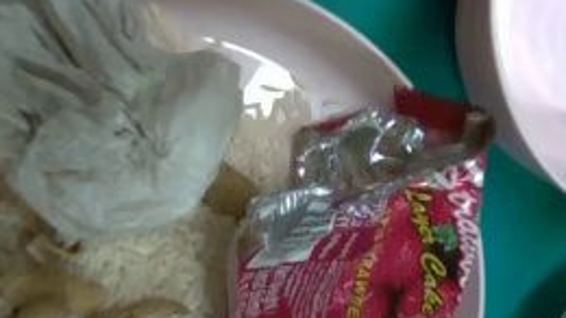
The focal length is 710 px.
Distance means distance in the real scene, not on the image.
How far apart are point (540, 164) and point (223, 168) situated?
85 mm

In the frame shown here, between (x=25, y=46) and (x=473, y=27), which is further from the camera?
(x=473, y=27)

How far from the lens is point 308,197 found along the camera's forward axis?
0.162 meters

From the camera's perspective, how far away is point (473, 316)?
208 mm

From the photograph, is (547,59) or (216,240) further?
(547,59)

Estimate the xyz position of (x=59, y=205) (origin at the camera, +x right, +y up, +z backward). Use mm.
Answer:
(-52, -11, -168)

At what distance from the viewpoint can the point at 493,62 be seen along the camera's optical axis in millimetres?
180

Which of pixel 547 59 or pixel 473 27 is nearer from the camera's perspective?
pixel 473 27

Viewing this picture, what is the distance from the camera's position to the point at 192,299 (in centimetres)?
19.7

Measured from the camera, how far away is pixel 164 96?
0.168 meters

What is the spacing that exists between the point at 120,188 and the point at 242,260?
0.111ft

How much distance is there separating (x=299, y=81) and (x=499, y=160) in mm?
73

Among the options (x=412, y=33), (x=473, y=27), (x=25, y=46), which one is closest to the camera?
(x=25, y=46)

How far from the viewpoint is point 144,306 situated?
7.39 inches

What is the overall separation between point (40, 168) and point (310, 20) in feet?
0.267

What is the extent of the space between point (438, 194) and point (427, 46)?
0.063 metres

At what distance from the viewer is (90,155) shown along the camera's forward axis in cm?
16.4

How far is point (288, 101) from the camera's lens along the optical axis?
0.209 metres

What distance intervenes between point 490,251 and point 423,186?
0.068m

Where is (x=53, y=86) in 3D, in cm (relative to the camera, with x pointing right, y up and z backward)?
(-5.0, 1.6, -16.1)

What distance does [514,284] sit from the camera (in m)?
0.233

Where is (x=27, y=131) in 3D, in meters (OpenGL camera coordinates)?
(-0.057, 0.006, -0.162)

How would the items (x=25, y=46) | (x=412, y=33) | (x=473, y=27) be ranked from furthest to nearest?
(x=412, y=33) > (x=473, y=27) > (x=25, y=46)
